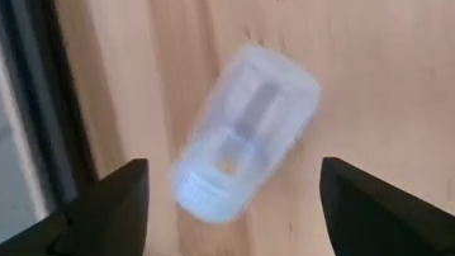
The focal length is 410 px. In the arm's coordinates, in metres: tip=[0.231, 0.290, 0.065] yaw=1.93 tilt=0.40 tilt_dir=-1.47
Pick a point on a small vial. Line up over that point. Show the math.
Small vial: pixel (265, 96)
Going straight down, the gripper lands at: (279, 120)
Gap right in the picture: about -0.006 m
Gap up in the picture: about 0.010 m
Picture right, in the arm's axes = (cos(yaw), sin(yaw)) = (cos(1.93), sin(1.93)) = (-0.352, 0.936)
Picture up, in the arm's axes = (-sin(yaw), cos(yaw)) = (-0.936, -0.352)
Move = gap right * picture right + gap up * picture up = -0.006 * (-0.352, 0.936) + 0.010 * (-0.936, -0.352) = (-0.007, -0.009) m
Target = tip + move = (0.231, 0.290) + (-0.007, -0.009) = (0.224, 0.281) m
Length of the move = sqrt((-0.007)^2 + (-0.009)^2) = 0.011 m
Lined up already (within 0.02 m)? 0.011 < 0.02, so yes
